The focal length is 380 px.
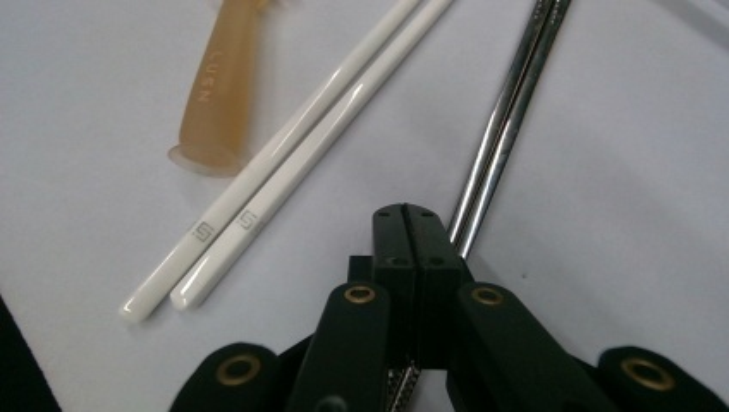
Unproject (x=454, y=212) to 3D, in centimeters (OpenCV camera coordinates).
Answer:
(2.7, 0.2, 11.3)

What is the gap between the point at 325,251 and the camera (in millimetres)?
111

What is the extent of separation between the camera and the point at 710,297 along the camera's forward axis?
102 mm

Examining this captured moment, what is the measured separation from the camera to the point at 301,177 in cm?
11.8

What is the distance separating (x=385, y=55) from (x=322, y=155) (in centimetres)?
4.2

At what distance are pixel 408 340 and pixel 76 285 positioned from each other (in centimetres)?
10.1

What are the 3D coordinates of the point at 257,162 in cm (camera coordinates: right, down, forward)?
(-3.4, -1.4, 12.0)

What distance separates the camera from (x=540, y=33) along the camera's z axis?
13.3cm

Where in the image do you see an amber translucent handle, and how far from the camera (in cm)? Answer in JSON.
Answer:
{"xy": [219, 84], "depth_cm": 11.6}

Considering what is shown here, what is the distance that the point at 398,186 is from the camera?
4.60 inches

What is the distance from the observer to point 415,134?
122 millimetres

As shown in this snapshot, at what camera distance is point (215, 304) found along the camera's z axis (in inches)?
4.23

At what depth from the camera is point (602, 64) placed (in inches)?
5.03

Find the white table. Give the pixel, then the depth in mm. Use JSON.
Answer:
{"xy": [637, 172], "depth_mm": 115}

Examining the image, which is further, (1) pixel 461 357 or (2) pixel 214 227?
(2) pixel 214 227

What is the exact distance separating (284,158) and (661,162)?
11.9cm

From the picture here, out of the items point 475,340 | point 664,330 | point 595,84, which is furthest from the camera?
point 595,84

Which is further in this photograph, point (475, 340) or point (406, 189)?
point (406, 189)

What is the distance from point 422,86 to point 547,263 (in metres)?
0.07
